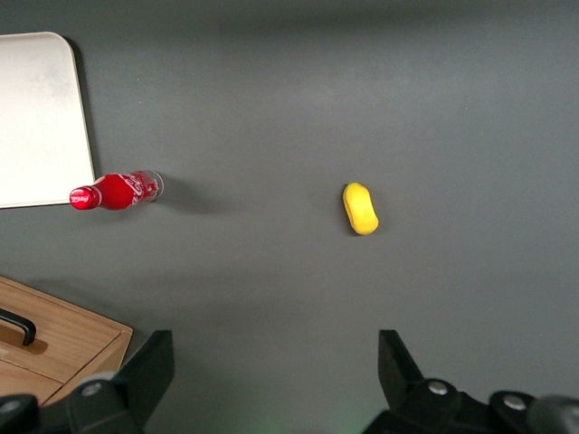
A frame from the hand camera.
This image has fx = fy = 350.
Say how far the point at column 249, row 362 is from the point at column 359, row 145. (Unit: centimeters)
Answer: 43.4
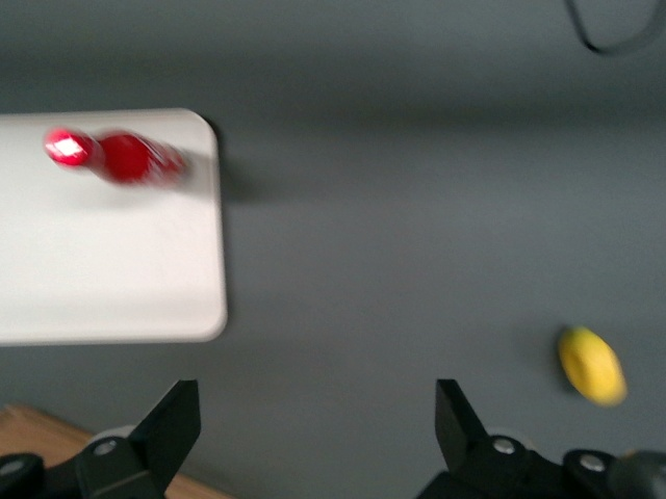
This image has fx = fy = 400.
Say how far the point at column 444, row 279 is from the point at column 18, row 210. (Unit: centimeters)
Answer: 51.9
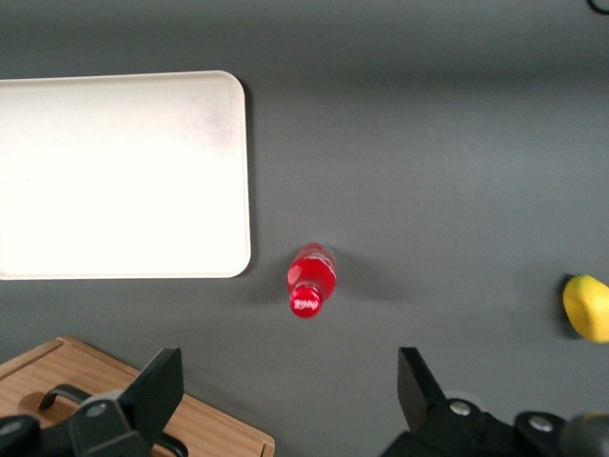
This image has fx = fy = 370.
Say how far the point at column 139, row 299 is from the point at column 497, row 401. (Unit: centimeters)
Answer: 51.5
